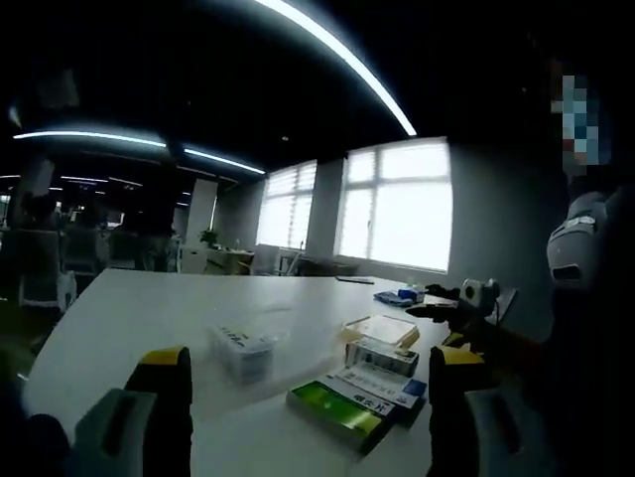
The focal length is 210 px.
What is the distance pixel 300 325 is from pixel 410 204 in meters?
2.476

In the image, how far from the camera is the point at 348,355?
35.5 centimetres

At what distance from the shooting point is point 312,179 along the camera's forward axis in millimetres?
3840

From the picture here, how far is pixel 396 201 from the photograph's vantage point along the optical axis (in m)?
2.646

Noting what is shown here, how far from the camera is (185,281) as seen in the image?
2.642 feet

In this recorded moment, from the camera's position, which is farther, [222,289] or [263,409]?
[222,289]

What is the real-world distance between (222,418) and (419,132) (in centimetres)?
328.7

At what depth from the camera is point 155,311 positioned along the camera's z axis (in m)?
0.424

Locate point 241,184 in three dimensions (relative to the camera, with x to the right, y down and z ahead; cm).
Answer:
(-212.0, -200.0, 568.7)

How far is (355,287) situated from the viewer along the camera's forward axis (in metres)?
1.345

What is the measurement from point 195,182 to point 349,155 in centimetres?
456.2

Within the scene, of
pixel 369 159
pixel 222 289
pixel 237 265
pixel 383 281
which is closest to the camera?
pixel 222 289

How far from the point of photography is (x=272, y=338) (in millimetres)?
315

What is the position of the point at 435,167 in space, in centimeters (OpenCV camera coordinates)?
(156.8, -110.5, 224.1)

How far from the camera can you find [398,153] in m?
2.640

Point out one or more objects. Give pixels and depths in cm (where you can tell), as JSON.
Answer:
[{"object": "green box", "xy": [337, 409], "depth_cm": 19.6}, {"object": "clear plastic container", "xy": [243, 348]}, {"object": "white table", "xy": [149, 318], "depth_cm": 37.3}]

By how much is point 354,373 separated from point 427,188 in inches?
104.87

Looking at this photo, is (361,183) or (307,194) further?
(307,194)
